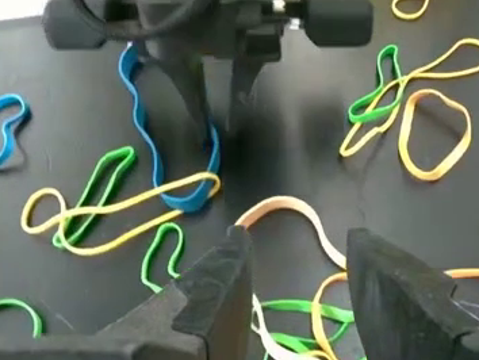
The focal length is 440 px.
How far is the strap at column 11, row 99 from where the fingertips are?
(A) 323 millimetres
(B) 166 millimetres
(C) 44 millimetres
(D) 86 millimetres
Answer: (A)
